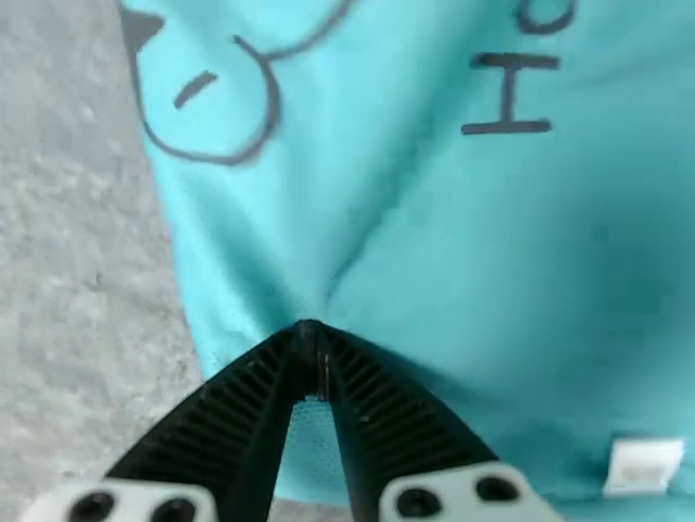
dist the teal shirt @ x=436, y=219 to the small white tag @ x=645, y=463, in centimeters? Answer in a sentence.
Measured in 3D, the distance from the teal shirt @ x=436, y=219 to the small white tag @ x=645, y=463 is 8.0 cm.

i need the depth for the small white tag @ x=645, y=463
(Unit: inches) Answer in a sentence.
The small white tag @ x=645, y=463 lies at roughly 4.8 in from the camera.

